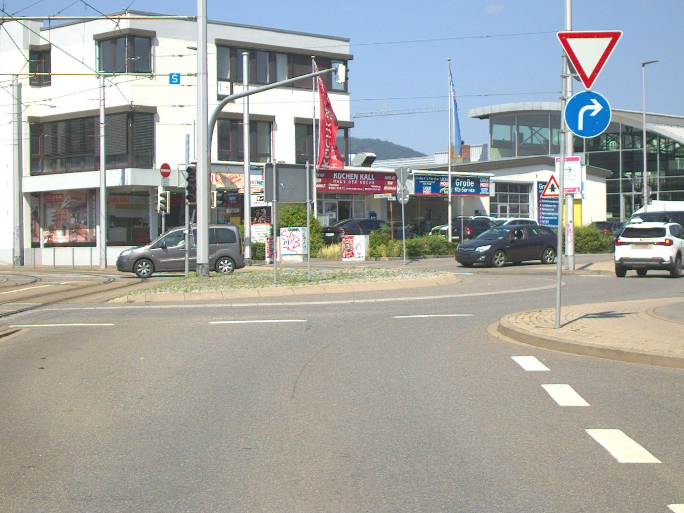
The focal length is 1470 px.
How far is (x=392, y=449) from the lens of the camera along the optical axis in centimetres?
1011

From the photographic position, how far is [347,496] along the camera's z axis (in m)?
8.27

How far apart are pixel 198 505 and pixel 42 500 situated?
856 mm

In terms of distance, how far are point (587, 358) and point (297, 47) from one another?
57.6 metres

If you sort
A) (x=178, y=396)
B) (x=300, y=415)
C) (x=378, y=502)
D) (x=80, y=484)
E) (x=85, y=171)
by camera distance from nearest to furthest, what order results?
1. (x=378, y=502)
2. (x=80, y=484)
3. (x=300, y=415)
4. (x=178, y=396)
5. (x=85, y=171)

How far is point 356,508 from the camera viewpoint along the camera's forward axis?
7.92m

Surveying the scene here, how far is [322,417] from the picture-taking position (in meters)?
11.7

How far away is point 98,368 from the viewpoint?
51.6 feet

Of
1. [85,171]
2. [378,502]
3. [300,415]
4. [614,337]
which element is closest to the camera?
[378,502]

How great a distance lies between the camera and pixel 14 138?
2855 inches

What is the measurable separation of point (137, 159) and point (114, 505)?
67.5 m

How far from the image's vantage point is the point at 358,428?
11.2m

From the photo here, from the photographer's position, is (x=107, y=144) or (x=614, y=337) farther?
(x=107, y=144)

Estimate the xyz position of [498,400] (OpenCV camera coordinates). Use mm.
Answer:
(1371, 1253, 12921)

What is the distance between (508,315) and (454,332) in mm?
4054

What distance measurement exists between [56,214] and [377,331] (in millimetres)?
53770

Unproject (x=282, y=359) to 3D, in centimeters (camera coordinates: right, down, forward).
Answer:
(-67, 116, 1670)

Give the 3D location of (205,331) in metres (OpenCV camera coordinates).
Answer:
(-1.94, 1.05, 20.89)

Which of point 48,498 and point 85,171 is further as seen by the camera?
point 85,171

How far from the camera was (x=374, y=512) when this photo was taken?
788 cm

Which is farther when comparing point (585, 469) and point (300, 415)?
point (300, 415)

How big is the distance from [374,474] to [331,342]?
385 inches

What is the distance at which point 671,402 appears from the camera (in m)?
12.7
